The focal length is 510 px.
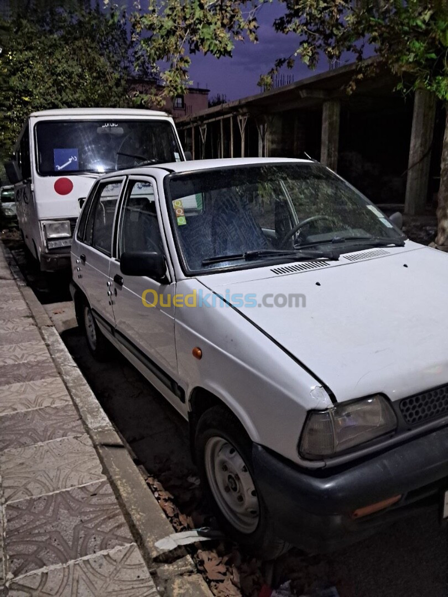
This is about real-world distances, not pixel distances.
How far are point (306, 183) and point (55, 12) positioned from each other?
20112 millimetres

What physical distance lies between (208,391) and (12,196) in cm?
1550

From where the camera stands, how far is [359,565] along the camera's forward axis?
2.54 m

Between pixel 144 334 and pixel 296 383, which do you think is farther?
pixel 144 334

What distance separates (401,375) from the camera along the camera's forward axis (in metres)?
2.08

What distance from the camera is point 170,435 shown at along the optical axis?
13.1 ft

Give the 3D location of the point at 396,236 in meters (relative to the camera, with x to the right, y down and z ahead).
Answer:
(1.17, -0.42, 3.47)

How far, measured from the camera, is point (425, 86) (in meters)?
6.75

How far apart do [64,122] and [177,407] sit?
5463 millimetres

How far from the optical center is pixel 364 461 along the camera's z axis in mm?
2012

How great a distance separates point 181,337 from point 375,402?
116 centimetres

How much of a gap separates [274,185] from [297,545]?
7.50 feet

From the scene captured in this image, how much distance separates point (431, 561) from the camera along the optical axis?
2.52 metres

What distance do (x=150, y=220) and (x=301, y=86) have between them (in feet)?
37.2

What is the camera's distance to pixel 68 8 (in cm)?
1975

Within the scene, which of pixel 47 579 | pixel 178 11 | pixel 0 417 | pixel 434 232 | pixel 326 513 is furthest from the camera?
pixel 434 232

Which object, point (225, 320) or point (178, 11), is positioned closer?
point (225, 320)

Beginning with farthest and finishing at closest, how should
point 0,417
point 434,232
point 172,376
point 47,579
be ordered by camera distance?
1. point 434,232
2. point 0,417
3. point 172,376
4. point 47,579

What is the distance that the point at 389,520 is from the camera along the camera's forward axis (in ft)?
6.84

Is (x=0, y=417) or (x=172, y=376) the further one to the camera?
(x=0, y=417)

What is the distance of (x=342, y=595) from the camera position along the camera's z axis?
93.3 inches

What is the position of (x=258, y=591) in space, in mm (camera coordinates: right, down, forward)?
(166, 1403, 2451)

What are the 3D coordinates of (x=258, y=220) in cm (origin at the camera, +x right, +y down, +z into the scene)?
(22, -49, 325)
